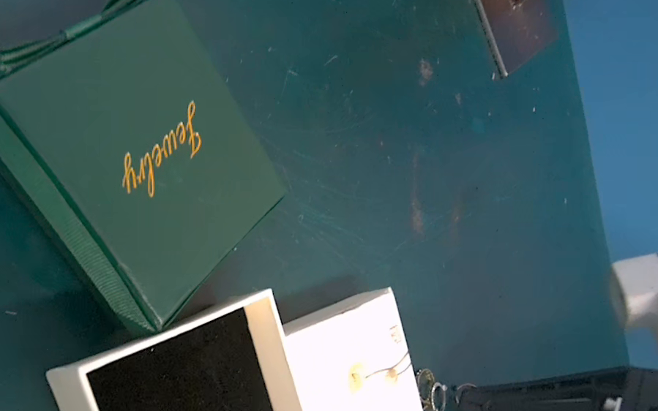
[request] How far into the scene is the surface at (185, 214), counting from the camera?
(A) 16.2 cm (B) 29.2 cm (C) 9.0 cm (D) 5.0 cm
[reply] (A)
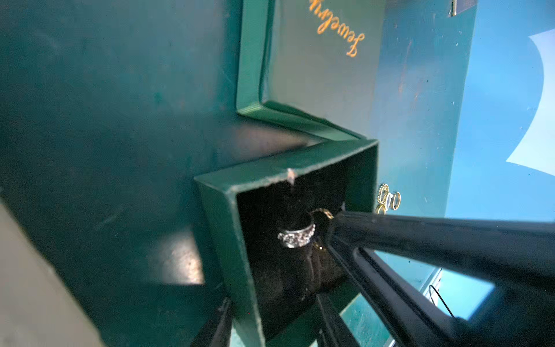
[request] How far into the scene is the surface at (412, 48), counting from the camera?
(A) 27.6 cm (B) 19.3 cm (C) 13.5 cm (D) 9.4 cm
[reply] (B)
